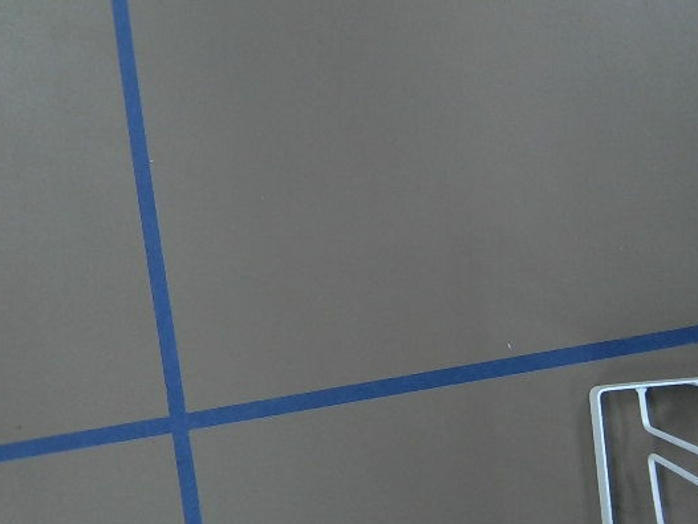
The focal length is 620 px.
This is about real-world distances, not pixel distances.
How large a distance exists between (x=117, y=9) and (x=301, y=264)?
0.207 m

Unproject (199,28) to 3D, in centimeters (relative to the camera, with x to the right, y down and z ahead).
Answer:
(-9.6, -15.0, 40.3)

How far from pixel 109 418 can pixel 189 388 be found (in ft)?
0.172

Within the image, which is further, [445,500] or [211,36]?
[211,36]

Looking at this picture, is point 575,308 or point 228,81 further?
point 228,81

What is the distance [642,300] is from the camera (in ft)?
1.186

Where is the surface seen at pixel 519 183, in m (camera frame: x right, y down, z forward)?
(0.104, -0.048, 0.375)

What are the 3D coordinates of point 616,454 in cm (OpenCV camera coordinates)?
(15.6, 11.2, 35.2)

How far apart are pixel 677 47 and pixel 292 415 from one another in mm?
327

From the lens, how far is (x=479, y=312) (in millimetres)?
368

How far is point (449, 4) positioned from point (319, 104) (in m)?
0.104

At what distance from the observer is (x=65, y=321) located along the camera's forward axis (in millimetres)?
388

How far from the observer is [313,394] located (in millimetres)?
371

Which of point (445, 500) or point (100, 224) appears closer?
point (445, 500)

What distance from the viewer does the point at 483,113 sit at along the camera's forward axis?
0.382 meters

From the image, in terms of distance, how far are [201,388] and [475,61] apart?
264 millimetres

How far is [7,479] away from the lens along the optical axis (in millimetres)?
380

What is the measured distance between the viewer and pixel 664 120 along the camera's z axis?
14.68 inches

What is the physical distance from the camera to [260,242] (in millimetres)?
384

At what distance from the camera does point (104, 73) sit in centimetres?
40.4

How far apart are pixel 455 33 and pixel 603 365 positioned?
0.223 meters
